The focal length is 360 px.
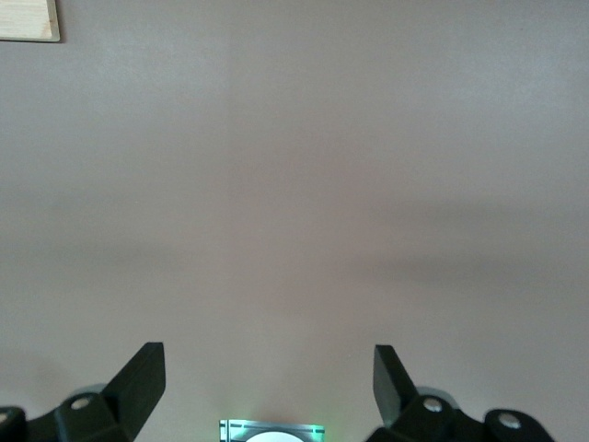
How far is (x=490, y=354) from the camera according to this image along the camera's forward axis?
60.5 cm

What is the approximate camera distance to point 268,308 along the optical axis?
0.59m

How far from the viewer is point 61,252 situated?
572 millimetres

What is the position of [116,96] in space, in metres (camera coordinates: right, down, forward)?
(-0.256, -0.179, 0.500)

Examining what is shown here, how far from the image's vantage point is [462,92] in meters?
0.49

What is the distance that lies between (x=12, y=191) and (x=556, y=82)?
2.651 feet

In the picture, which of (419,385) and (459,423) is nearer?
(459,423)

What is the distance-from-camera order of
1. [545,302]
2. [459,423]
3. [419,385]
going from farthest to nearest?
[419,385] → [545,302] → [459,423]

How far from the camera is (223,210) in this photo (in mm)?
544

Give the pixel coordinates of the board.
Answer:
(28,20)

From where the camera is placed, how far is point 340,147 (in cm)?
51.3

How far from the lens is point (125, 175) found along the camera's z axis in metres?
0.53

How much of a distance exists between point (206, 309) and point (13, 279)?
1.069ft

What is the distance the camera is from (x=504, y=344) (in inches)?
23.57

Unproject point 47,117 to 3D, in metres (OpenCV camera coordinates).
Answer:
(-0.362, -0.152, 0.511)

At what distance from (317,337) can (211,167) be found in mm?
330

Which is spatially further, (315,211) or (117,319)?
(117,319)

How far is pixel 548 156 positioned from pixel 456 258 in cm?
19.5
